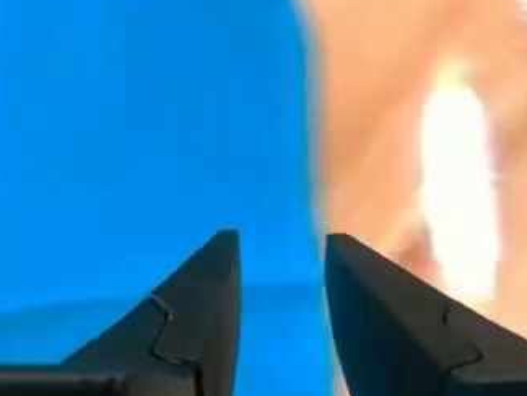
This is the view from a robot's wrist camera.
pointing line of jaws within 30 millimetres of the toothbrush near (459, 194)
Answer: No
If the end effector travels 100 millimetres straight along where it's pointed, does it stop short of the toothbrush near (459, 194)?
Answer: No
